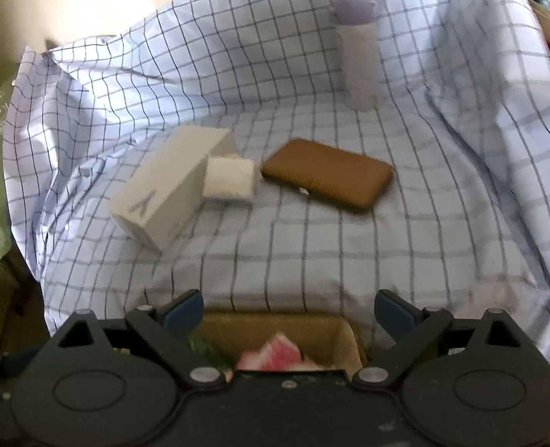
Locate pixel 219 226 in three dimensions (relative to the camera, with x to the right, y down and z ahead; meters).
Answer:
(-0.065, 0.004, 0.330)

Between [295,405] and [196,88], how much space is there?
1.824 ft

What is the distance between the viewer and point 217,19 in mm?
412

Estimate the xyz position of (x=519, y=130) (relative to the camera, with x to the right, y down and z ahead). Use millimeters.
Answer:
(238, -92, 195)

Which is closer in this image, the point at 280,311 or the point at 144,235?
the point at 280,311

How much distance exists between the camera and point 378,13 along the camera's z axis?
355mm

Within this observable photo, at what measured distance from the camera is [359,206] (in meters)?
0.28

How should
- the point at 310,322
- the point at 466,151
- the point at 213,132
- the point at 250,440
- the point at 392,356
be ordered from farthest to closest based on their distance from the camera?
the point at 213,132
the point at 466,151
the point at 310,322
the point at 392,356
the point at 250,440

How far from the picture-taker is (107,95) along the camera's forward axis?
18.99 inches

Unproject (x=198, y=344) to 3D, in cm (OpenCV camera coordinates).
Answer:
(-7.8, 12.2, 26.5)

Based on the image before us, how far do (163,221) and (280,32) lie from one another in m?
0.37

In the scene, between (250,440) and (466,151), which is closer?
(250,440)

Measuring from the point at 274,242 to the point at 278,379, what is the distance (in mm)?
233

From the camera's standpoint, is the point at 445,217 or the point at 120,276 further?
the point at 120,276

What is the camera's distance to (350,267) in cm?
25.5

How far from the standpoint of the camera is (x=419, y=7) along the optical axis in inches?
13.21

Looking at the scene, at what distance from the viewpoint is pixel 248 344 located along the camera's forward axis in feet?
0.89

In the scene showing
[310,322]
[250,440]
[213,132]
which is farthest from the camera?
[213,132]

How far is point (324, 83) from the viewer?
474 millimetres

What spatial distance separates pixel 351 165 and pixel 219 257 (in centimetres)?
17.8

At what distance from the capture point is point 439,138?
0.31 meters

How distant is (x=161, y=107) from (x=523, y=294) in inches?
25.61

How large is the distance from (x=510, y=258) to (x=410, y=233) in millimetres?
104
